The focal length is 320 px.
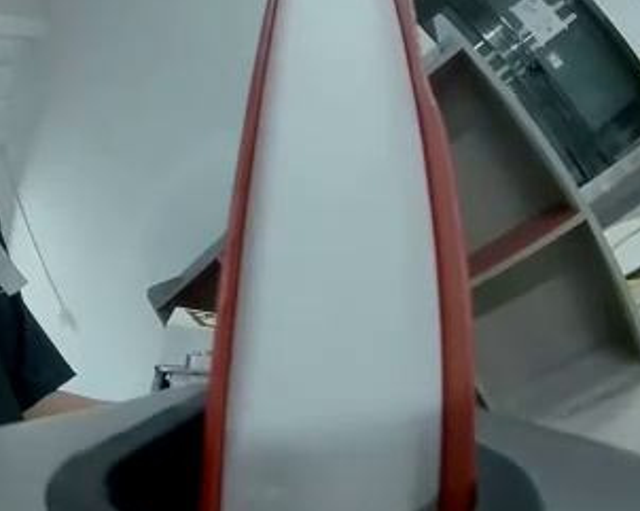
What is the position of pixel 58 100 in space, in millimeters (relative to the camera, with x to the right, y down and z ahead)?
(-1139, -663, 1040)

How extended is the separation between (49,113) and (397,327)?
1743mm

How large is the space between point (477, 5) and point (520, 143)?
10.537 feet

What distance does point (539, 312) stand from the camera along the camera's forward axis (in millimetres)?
533

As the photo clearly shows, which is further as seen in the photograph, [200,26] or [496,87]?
[200,26]

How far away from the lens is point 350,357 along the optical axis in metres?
0.07

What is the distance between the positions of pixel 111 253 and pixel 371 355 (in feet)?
4.25

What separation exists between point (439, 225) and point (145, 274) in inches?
44.20

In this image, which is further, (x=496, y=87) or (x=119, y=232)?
(x=119, y=232)

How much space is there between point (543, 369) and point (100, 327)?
163.3 cm

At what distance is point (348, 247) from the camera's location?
0.233 feet

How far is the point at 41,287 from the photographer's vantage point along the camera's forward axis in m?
1.56

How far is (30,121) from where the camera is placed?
3.928 feet

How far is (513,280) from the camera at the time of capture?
539 millimetres

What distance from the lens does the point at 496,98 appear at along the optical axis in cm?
39.8

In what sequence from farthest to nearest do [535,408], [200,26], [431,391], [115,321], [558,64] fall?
[558,64] > [115,321] > [200,26] > [535,408] > [431,391]

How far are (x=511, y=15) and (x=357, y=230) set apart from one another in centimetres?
369.0

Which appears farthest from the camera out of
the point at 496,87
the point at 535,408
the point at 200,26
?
the point at 200,26

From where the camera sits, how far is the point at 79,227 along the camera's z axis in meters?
1.16

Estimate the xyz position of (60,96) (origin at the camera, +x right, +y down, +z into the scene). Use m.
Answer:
(-1.117, -0.674, 1.027)

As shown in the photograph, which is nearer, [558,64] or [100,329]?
[100,329]

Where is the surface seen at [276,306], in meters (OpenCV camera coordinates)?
(-0.009, 0.011, 0.068)

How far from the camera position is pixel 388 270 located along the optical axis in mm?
70
